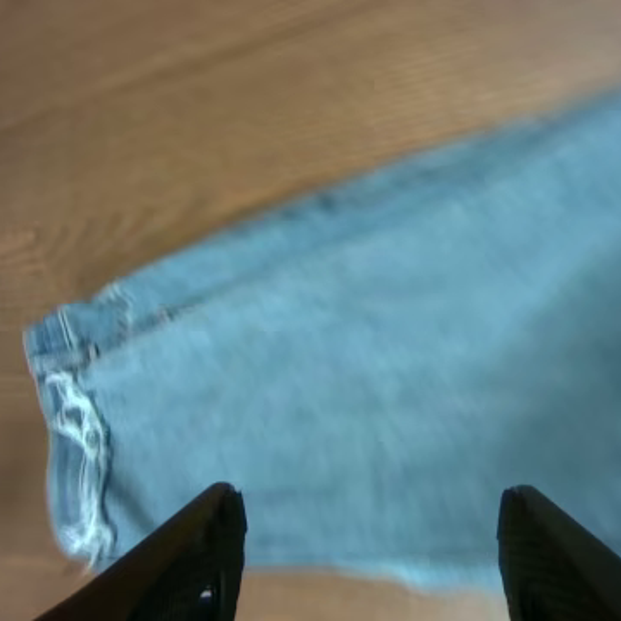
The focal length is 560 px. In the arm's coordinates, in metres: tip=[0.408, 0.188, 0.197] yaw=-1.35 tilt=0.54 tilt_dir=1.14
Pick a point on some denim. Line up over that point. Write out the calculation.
Denim: at (587, 309)
Where the gripper would land: (547, 337)
Gap right in the image ≈ 0.018 m
Gap up in the image ≈ 0.014 m
Image right, in the arm's axes = (cos(yaw), sin(yaw)) = (cos(-1.35), sin(-1.35)) = (0.219, -0.976)
Image up, in the arm's axes = (-sin(yaw), cos(yaw)) = (0.976, 0.219)
Move = gap right · image right + gap up · image up = 0.018 · (0.219, -0.976) + 0.014 · (0.976, 0.219) = (0.018, -0.015) m
Target = tip + move = (0.408, 0.188) + (0.018, -0.015) = (0.426, 0.173) m
Distance to move = √(0.018² + (-0.015)²) = 0.023 m
Lined up before moving (within 0.02 m)? 0.023 ≥ 0.02, so no
